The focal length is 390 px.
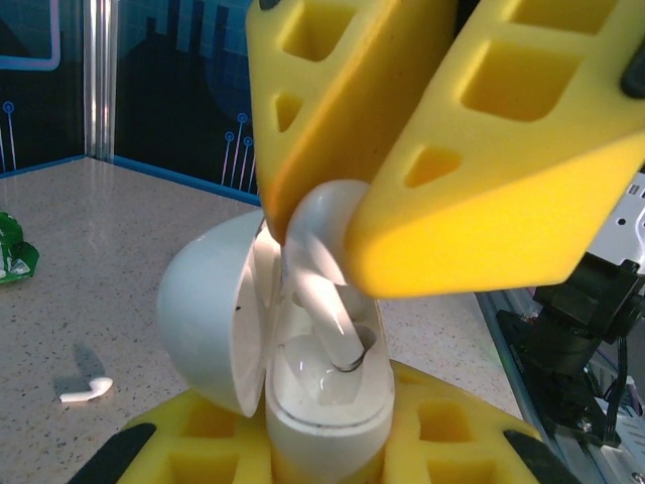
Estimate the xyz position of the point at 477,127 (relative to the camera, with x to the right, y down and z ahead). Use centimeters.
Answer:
(1.8, -1.3, 4.5)

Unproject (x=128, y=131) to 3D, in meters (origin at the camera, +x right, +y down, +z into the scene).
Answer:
(-0.379, -0.215, 0.761)

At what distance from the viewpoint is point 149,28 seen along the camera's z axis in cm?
68.3

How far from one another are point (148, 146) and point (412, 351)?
25.09 inches

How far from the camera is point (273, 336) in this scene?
0.214 ft

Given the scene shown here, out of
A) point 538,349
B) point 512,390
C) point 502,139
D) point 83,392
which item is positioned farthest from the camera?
point 538,349

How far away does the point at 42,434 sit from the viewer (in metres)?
0.248

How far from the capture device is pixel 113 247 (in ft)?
1.517

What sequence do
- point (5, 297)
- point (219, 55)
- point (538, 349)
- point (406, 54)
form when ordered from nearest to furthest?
point (406, 54), point (5, 297), point (538, 349), point (219, 55)

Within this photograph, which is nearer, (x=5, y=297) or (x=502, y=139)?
(x=502, y=139)

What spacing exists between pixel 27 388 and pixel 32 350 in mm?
40

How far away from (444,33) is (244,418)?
7.9 cm

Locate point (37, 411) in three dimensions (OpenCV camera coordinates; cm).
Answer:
(-19.0, 11.4, 26.0)

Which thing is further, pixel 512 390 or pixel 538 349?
pixel 538 349

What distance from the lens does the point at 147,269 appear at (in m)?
0.439

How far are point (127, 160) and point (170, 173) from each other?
95 mm

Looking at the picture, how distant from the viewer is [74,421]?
260mm

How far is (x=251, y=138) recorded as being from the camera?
728 mm

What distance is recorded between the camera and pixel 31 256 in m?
0.379

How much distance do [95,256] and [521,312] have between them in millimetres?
561

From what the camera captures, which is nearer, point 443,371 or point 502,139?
point 502,139

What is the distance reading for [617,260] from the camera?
0.354m

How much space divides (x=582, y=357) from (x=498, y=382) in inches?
3.57
